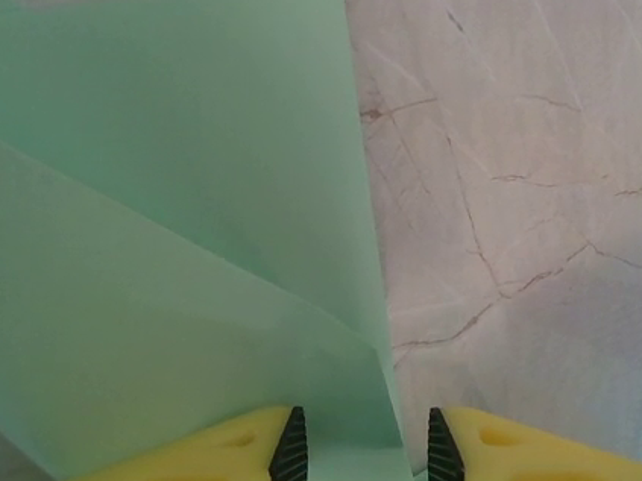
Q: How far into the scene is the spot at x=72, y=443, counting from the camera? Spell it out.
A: Eight centimetres.
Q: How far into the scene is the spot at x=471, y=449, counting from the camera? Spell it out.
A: Seven centimetres.
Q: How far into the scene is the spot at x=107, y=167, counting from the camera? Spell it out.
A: Seven centimetres.
